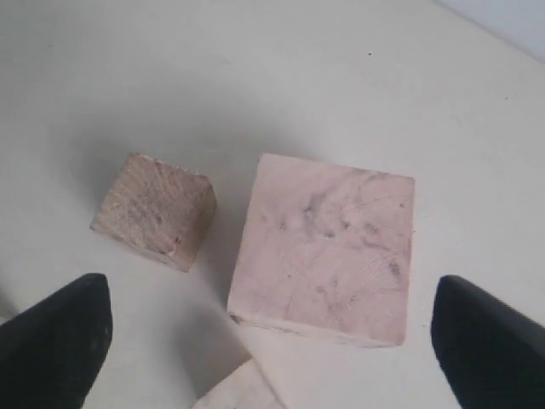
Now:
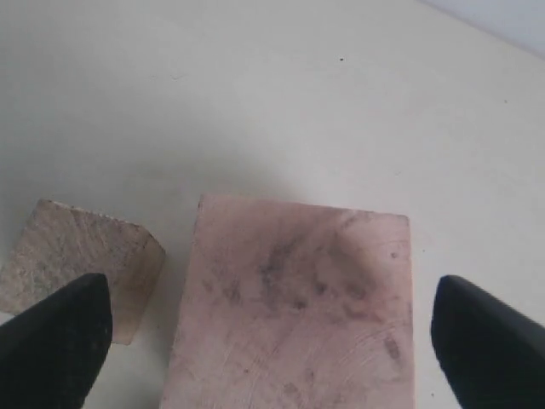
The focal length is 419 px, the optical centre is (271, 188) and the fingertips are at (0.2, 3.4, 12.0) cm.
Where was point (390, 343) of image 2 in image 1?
[393, 265]
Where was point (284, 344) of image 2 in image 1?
[317, 260]
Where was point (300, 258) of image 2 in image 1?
[331, 203]
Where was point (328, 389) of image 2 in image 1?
[346, 292]
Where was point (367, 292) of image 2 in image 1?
[379, 230]
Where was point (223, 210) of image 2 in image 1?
[276, 164]
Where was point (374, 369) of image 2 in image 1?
[380, 281]
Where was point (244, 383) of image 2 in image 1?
[288, 284]
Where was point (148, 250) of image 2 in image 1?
[208, 198]
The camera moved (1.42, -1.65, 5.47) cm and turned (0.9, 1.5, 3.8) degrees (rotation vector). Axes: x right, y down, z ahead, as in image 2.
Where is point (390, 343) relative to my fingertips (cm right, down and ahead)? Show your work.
Same point in image 1: (393, 265)
Lens distortion: small
Corrected for the turn = (393, 265) rotated by (-0.9, -1.5, -3.8) degrees = (387, 263)
Disparity in y = 263 - 343 = -80 px
Pixels from centre = 263 - 188 = 75 px
Depth = (focal length * move down - pixels from centre * move ahead) / disparity = (419 * (-1.65) - 75 * 5.47) / (-80) = (-691.35 - 410.25) / (-80) = -1101.6 / (-80) = 13.8 cm
Right of the camera = (x - centre x) * depth / focal length = (390 - 271) * 13.8 / 419 = 3.9 cm
Down from the camera = (y - centre y) * depth / focal length = (343 - 188) * 13.8 / 419 = 5.1 cm
From the fingertips = (right, down, depth) - fingertips = (3.9, 5.1, 13.8) - (0.2, 3.4, 12.0) = (3.7, 1.7, 1.8) cm
Between the fingers? no
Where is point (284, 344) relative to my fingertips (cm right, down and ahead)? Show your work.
Same point in image 1: (317, 260)
Lens distortion: small
Corrected for the turn = (317, 260) rotated by (-0.9, -1.5, -3.8) degrees = (311, 264)
Disparity in y = 264 - 344 = -80 px
Pixels from centre = 264 - 188 = 76 px
Depth = (focal length * move down - pixels from centre * move ahead) / disparity = (419 * (-1.65) - 76 * 5.47) / (-80) = (-691.35 - 415.72) / (-80) = -1107.07 / (-80) = 13.8 cm
Right of the camera = (x - centre x) * depth / focal length = (284 - 271) * 13.8 / 419 = 0.4 cm
Down from the camera = (y - centre y) * depth / focal length = (344 - 188) * 13.8 / 419 = 5.1 cm
From the fingertips = (right, down, depth) - fingertips = (0.4, 5.1, 13.8) - (0.2, 3.4, 12.0) = (0.2, 1.7, 1.8) cm
Between the fingers? no
